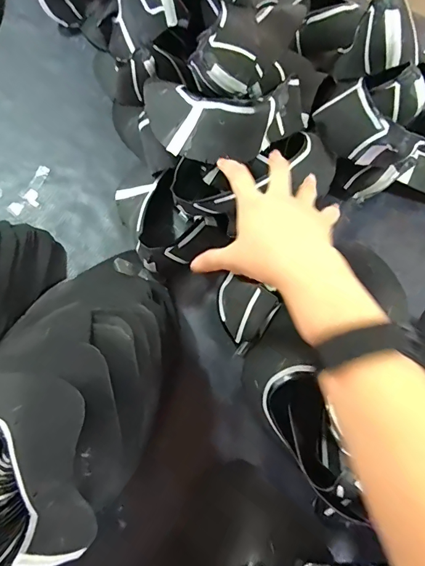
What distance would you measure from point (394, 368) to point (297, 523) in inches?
9.37

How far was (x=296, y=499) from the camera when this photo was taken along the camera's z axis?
394 millimetres

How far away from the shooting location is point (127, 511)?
389mm

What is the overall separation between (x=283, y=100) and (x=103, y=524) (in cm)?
44.3

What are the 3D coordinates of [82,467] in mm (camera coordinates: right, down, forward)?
(-108, 154, 332)

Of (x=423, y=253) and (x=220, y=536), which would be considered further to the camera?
(x=423, y=253)

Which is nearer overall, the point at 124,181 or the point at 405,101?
the point at 405,101

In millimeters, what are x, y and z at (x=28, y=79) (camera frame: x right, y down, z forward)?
(-281, -311, 612)

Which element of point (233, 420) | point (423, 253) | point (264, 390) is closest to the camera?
point (264, 390)

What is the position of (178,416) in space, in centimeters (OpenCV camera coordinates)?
(-3.6, 14.2, 42.3)

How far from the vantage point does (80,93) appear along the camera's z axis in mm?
607

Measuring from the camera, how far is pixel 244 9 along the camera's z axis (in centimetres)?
48.5

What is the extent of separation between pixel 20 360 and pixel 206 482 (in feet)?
0.708

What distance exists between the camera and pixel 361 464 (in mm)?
235

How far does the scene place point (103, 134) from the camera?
577 mm

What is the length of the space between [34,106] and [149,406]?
48.1cm

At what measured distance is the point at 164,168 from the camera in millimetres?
477

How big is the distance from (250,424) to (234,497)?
0.232ft

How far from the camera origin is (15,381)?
35.1cm

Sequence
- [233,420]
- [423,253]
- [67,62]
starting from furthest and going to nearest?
[67,62] → [423,253] → [233,420]

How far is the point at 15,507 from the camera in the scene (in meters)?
0.331

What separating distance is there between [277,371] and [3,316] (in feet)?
1.002

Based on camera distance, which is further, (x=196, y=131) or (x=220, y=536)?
(x=196, y=131)
